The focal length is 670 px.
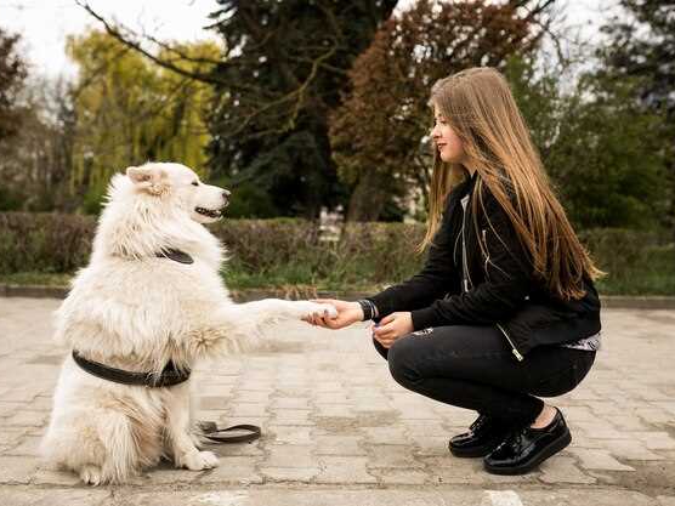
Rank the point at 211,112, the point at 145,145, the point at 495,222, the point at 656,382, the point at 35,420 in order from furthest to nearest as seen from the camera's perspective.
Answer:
the point at 145,145
the point at 211,112
the point at 656,382
the point at 35,420
the point at 495,222

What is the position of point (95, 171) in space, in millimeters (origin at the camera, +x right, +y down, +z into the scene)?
(-10798, -3626, 29894)

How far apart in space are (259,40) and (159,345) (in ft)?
48.5

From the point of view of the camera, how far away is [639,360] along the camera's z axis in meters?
6.50

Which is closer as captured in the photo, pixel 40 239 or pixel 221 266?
pixel 221 266

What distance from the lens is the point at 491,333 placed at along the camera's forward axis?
10.6ft

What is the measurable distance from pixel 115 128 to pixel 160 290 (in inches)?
1048

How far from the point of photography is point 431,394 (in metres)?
3.35

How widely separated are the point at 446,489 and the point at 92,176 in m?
29.9

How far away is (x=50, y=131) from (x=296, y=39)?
25118 mm

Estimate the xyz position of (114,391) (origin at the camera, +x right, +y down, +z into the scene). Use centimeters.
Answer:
(-102, 63, 307)

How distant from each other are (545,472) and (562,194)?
1011 centimetres

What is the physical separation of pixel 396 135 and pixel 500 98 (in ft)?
31.1

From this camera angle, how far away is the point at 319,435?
3933 mm

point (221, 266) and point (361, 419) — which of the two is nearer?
point (221, 266)

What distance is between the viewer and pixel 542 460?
3345mm

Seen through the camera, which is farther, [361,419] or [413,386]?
[361,419]

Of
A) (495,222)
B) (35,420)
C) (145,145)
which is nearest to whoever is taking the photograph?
(495,222)

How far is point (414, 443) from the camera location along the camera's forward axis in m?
3.79

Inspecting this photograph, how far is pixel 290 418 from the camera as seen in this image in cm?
432

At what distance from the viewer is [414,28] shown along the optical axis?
468 inches

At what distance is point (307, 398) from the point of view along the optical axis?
484cm

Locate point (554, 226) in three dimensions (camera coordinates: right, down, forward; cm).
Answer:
(100, -12, 311)
